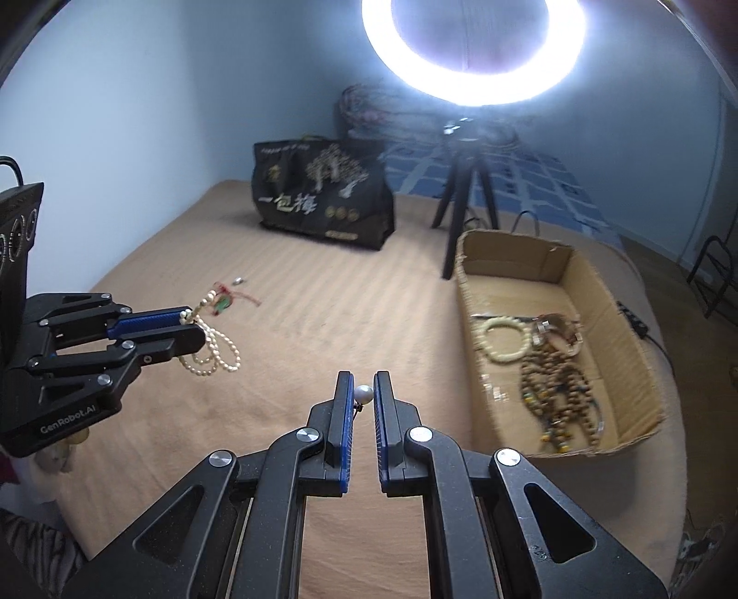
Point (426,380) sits 24.0 cm from the camera.
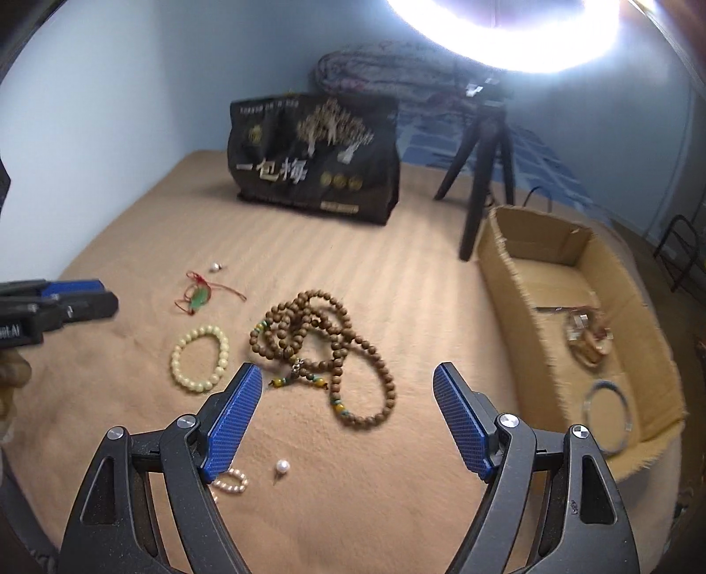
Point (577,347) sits 18.0 cm from the camera.
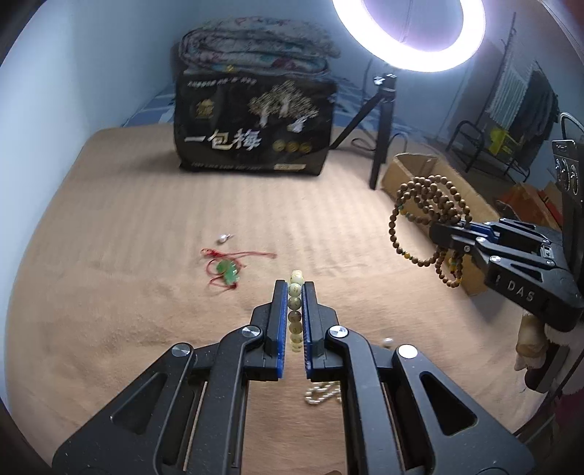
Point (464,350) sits 19.1 cm from the camera.
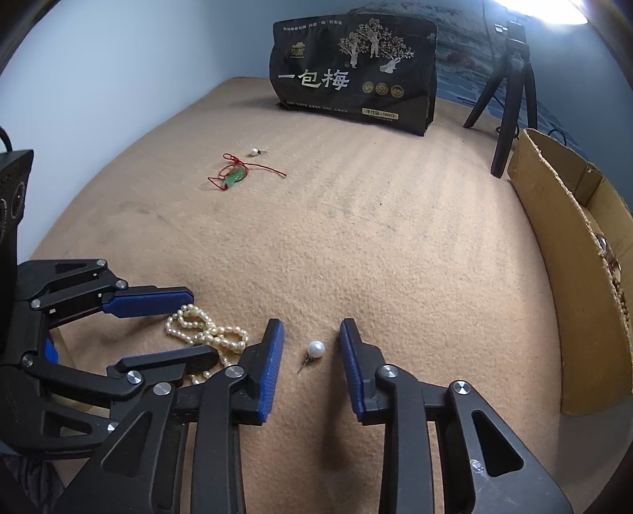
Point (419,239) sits 15.2 cm from the camera.
